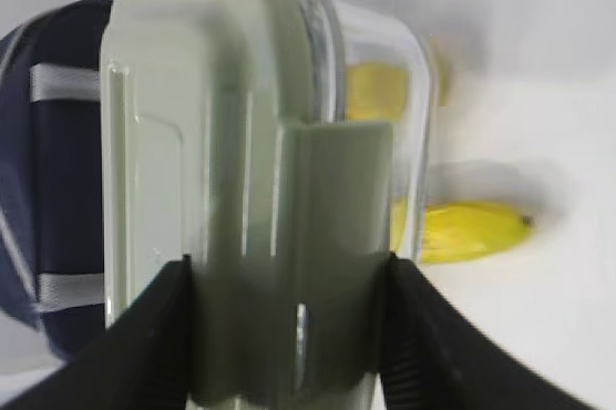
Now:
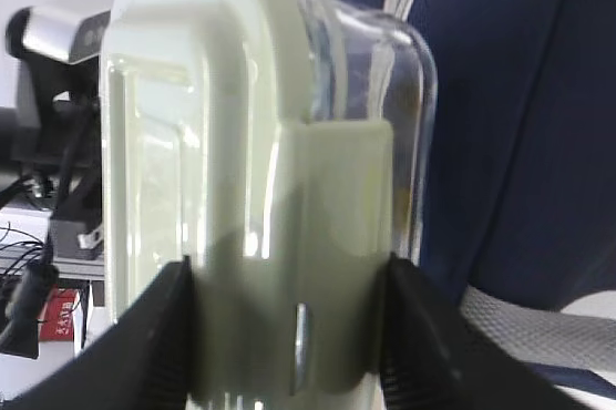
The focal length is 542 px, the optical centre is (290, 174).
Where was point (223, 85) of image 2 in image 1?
moved
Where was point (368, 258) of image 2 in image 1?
moved
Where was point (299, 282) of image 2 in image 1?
moved
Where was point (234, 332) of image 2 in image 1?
moved
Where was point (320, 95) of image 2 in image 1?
moved
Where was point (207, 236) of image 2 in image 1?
moved
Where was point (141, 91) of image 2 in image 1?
moved
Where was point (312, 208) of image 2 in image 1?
moved
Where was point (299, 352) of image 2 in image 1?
moved
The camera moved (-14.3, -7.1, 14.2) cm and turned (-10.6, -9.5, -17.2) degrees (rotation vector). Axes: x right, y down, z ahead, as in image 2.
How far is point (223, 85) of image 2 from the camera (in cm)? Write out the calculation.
In image 1: it moved, so can't triangulate
Depth ≈ 9.6 cm
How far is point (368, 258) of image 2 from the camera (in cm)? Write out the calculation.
In image 1: it moved, so can't triangulate
Depth ≈ 10.0 cm
